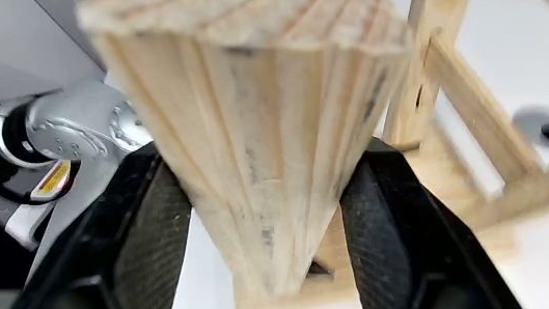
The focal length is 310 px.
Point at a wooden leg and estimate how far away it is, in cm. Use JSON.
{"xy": [244, 96], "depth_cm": 5.7}
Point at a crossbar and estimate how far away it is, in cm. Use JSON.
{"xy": [476, 112], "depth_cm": 21.3}
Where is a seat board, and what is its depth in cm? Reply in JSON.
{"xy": [258, 117], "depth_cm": 5.8}
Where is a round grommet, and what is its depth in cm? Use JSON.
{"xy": [544, 128], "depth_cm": 34.6}
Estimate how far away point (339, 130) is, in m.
0.060
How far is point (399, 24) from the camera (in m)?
0.058
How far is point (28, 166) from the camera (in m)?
0.294
